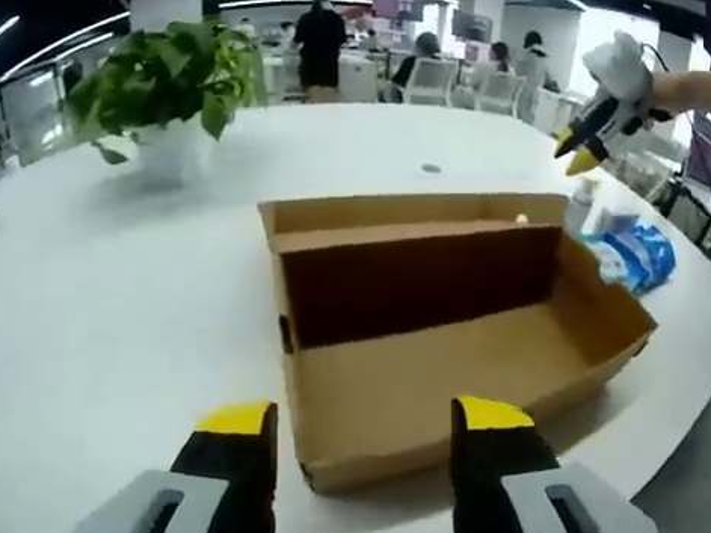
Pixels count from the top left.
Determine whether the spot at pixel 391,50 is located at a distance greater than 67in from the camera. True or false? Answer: true
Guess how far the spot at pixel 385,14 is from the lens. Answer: 2.497m
